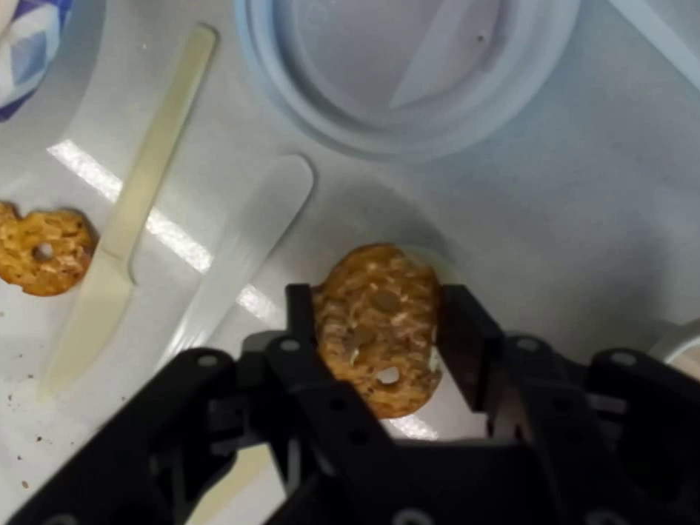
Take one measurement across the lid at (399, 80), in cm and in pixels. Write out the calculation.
True size ≈ 8.2 cm
Edges: (262, 80), (545, 80)
Size in the image = 545 - 262 = 283 px
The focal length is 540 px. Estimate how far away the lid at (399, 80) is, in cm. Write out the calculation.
Distance = focal length * true size / size in the image = 540 * 8.2 / 283 = 15.6 cm
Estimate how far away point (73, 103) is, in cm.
17.9
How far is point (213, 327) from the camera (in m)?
0.197
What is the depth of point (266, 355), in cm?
12.3
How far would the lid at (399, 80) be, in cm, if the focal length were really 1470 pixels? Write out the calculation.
Distance = focal length * true size / size in the image = 1470 * 8.2 / 283 = 42.6 cm
